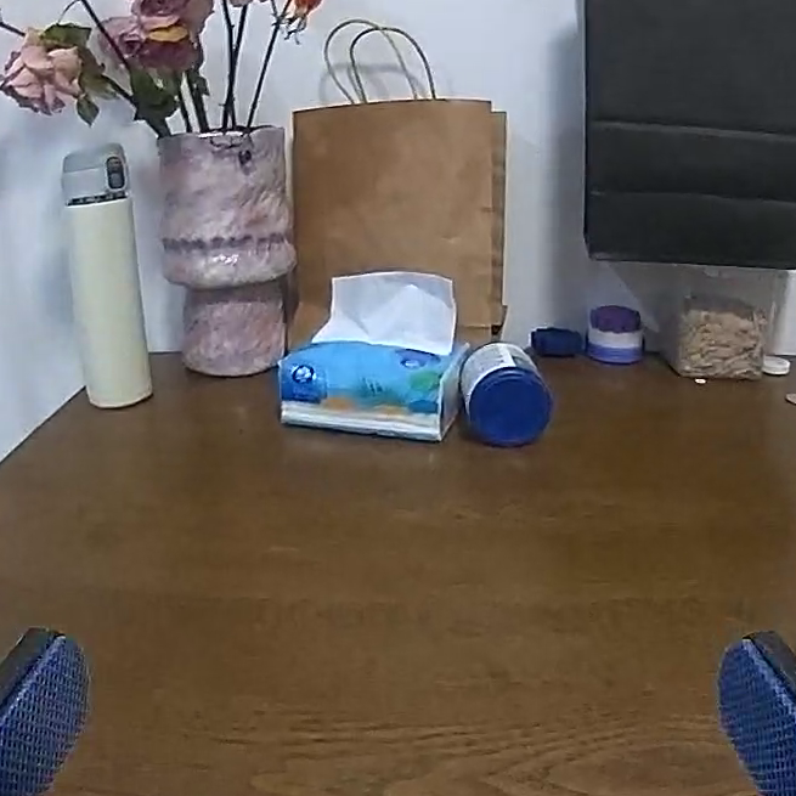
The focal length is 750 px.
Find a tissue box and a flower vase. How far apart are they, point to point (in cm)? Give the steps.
Tissue box: pixel (355, 387), depth ~ 57.4 cm
Flower vase: pixel (226, 195), depth ~ 64.5 cm
Offset across the image ~ 21.6 cm
Depth offset = 64.5 - 57.4 = 7.1 cm
Straight-line distance = sqrt(offset across the image**2 + depth offset**2) = sqrt(21.6**2 + 7.1**2) = 22.7 cm
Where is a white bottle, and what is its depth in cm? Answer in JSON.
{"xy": [99, 212], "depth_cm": 58.6}
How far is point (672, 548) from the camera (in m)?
0.432
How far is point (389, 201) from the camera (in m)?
0.686
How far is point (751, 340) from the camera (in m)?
0.688
